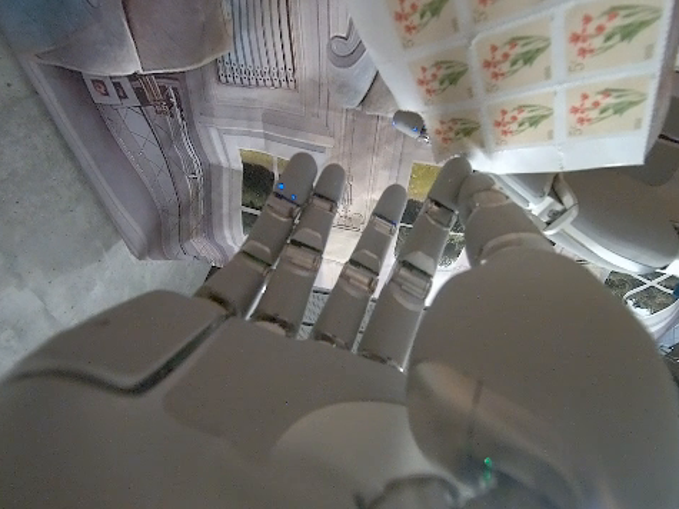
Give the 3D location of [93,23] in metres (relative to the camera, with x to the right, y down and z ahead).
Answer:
(-0.382, -0.333, 0.542)

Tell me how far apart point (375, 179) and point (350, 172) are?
49 millimetres

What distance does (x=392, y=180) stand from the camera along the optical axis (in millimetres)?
620

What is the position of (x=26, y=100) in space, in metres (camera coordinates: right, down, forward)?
(-0.612, -0.278, 0.685)

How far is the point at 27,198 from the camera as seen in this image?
28.24 inches

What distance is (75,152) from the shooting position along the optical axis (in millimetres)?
734

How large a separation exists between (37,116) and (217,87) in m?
0.418

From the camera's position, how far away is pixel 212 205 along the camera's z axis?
0.767 meters

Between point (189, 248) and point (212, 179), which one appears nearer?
point (212, 179)

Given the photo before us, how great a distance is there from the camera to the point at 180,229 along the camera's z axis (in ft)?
2.759

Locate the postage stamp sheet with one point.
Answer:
[528,76]

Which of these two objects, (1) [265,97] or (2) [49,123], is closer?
(1) [265,97]

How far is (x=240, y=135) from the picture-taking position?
65.6 centimetres

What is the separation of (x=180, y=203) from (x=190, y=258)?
162 mm

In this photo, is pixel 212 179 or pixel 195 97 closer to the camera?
pixel 195 97

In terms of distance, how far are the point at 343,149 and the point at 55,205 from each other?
2.238 ft

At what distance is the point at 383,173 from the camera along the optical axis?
0.616m

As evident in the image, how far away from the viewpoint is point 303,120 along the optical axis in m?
0.606
